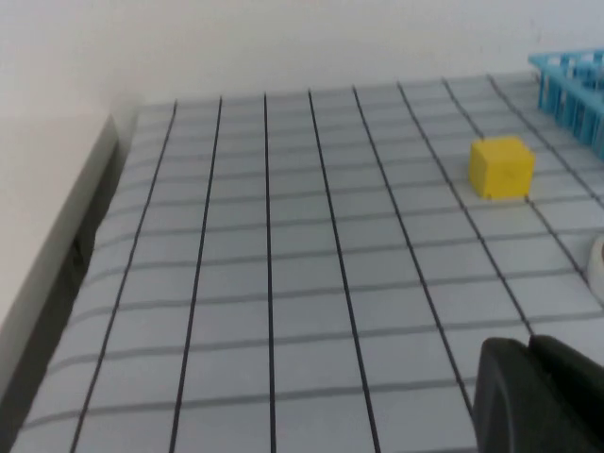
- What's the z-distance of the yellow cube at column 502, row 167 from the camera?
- Around 427 millimeters.
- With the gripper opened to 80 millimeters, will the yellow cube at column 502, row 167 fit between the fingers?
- Yes.
